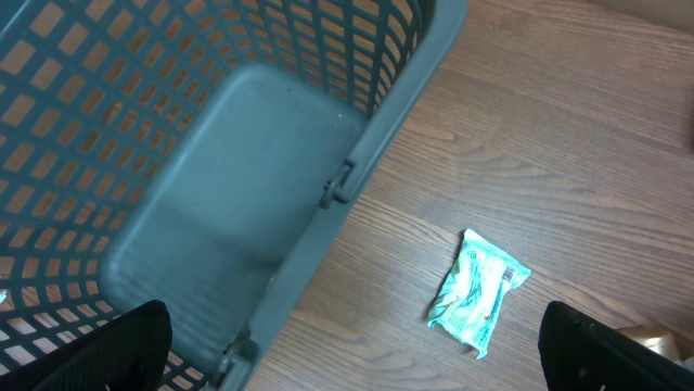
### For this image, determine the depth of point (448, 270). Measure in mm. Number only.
435

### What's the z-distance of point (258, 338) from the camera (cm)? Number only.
17.3

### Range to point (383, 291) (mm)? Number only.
437

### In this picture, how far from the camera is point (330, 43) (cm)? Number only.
34.9

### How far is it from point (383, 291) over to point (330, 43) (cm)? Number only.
29.0

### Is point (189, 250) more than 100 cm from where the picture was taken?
No

